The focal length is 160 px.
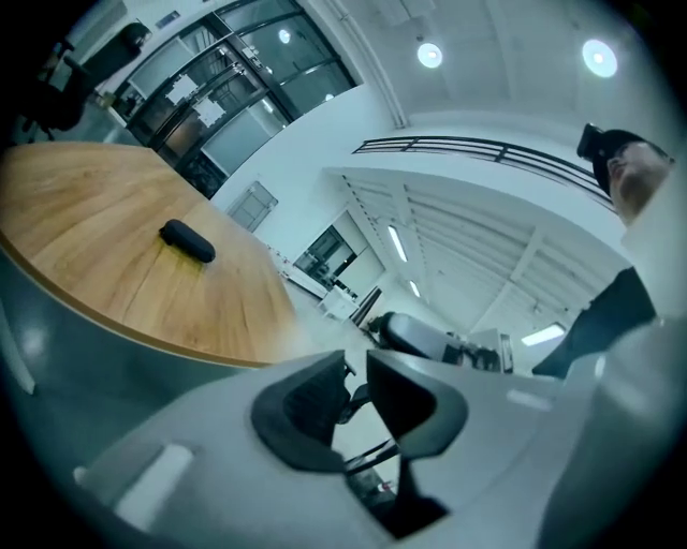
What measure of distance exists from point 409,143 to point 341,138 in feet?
4.988

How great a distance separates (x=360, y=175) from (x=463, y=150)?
157.0 centimetres

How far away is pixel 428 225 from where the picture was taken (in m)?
2.481

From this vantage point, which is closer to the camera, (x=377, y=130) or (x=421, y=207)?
(x=421, y=207)

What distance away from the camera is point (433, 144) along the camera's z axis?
6.341ft

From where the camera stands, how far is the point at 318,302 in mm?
4604

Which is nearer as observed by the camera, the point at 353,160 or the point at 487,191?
the point at 487,191

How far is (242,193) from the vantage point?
2.490m

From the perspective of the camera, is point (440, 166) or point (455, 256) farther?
point (455, 256)

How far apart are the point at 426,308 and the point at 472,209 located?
14.210ft

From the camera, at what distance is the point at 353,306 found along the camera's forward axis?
177.21 inches

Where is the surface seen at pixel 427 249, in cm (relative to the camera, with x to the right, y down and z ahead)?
(150.1, -43.5, 300.6)

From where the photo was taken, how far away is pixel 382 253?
5.188 m

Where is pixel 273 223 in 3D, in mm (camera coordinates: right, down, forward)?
(-1634, -1000, 3114)

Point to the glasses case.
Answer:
(188, 241)

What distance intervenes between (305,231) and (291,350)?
352.9 centimetres

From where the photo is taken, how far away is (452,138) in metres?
1.781

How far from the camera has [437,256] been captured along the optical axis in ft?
9.574
